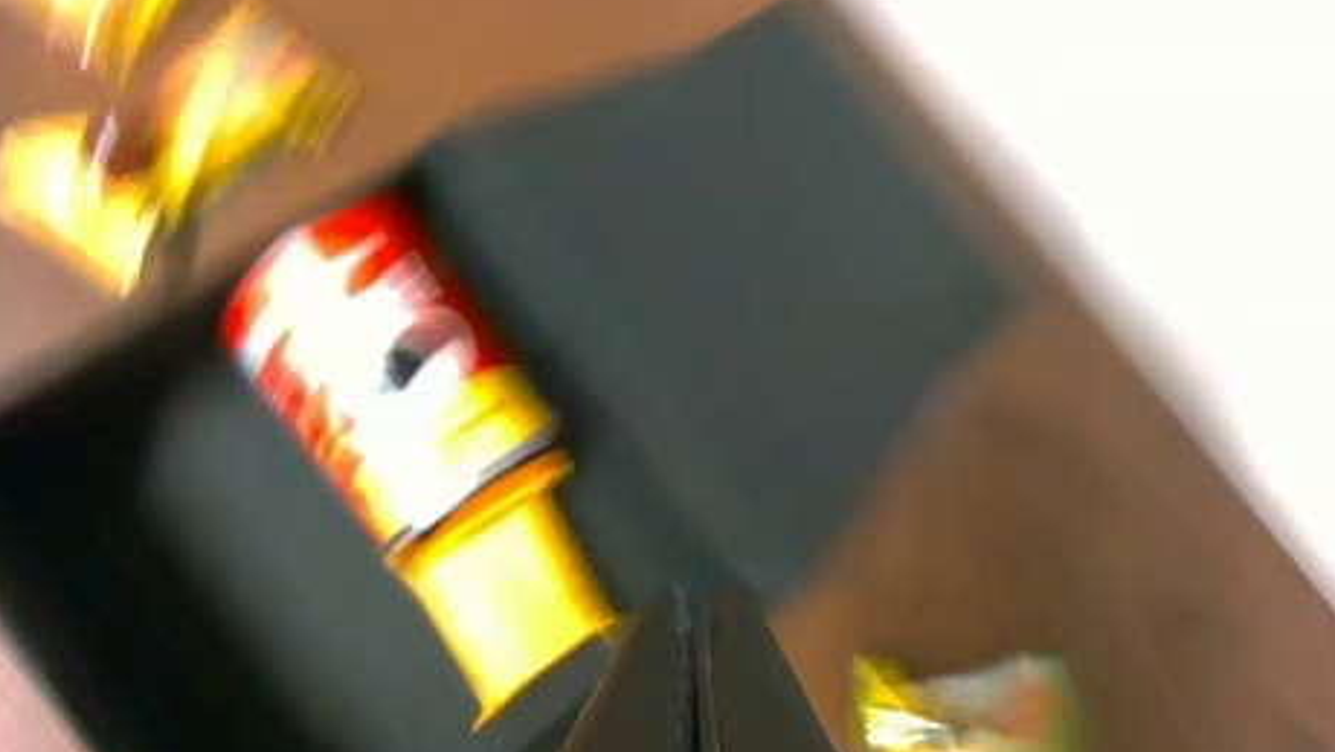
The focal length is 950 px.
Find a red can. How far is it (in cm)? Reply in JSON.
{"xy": [372, 355], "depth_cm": 29.6}
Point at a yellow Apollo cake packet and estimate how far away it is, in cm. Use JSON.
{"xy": [114, 172], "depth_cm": 32.4}
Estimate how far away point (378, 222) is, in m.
0.308
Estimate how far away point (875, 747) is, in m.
0.394
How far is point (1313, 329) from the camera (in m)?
0.444
